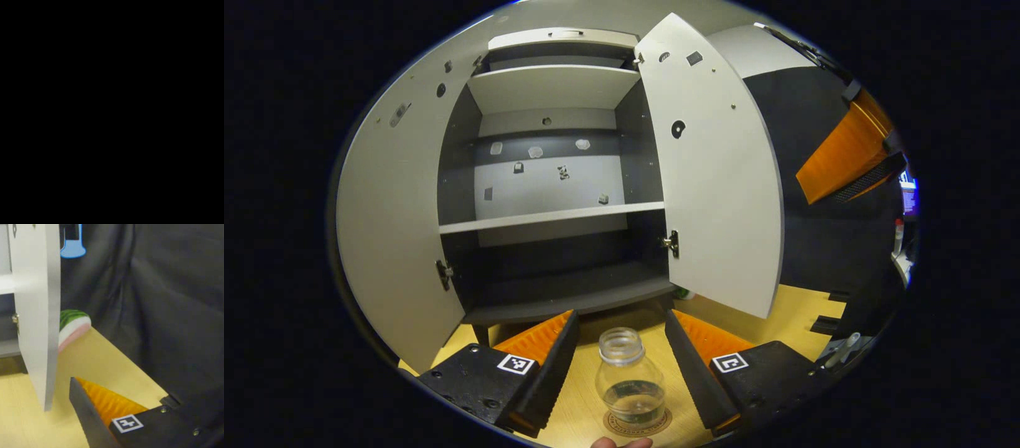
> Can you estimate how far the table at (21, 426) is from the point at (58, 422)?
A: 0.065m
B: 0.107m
B
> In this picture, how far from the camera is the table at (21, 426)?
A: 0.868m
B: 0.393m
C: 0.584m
B
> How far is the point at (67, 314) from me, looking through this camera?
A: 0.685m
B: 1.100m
A
